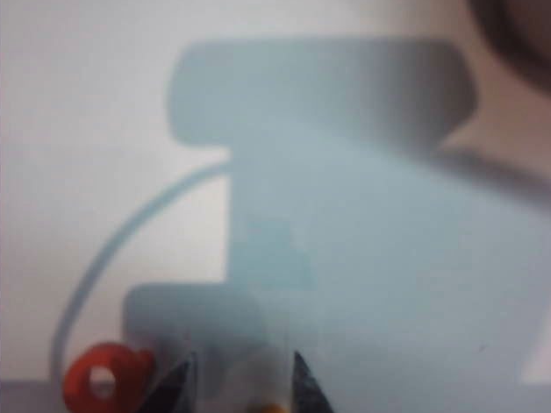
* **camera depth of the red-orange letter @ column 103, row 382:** 11.5 cm.
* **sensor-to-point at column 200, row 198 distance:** 11.2 cm.
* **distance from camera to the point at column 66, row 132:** 11.2 cm.
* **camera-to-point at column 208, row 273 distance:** 11.4 cm.
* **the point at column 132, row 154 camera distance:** 11.2 cm.
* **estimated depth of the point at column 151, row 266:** 11.4 cm.
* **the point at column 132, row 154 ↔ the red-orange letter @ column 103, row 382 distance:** 6.6 cm.
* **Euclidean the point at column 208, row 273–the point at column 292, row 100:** 5.4 cm.
